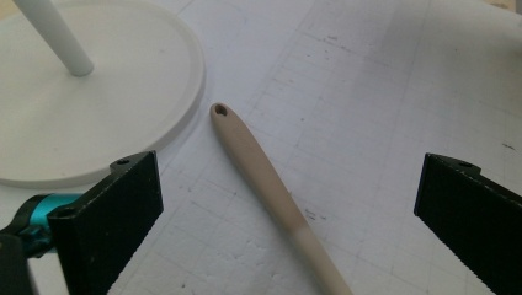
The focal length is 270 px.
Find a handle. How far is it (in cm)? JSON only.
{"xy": [241, 146], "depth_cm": 19.7}
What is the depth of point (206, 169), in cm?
20.4
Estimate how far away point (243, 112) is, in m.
0.23
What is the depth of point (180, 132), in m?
0.22
